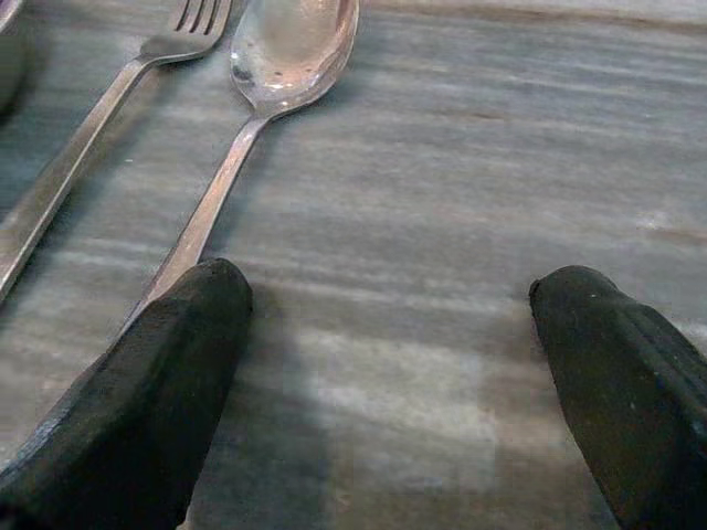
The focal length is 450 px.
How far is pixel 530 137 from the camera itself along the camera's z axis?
5.07 inches

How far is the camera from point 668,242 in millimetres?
110

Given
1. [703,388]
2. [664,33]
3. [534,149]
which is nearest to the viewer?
[703,388]

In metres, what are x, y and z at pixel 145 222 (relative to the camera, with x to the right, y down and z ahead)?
(-0.054, -0.010, 0.115)

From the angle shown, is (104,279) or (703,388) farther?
(104,279)

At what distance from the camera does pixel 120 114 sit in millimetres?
136

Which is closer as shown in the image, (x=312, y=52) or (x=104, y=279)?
(x=104, y=279)

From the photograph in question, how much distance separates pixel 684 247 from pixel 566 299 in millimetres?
47

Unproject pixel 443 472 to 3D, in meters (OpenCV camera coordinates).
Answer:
(0.017, 0.040, 0.083)

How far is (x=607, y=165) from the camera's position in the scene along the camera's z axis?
0.123 metres

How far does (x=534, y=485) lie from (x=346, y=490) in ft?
0.113

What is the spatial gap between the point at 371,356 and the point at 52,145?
0.369ft

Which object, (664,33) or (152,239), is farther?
(664,33)

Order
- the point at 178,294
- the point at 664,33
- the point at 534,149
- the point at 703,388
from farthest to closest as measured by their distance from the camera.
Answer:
1. the point at 664,33
2. the point at 534,149
3. the point at 178,294
4. the point at 703,388

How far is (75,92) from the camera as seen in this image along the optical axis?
0.142 m

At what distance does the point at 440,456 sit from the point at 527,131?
94 mm

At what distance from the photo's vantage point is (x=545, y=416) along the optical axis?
8.8 cm

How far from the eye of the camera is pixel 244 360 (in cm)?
9.5

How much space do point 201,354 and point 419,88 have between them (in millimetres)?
107

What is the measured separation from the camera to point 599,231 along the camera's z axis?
0.112 m

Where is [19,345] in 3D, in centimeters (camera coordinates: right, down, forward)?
(-7.3, 1.9, 9.7)

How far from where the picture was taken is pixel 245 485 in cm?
8.2
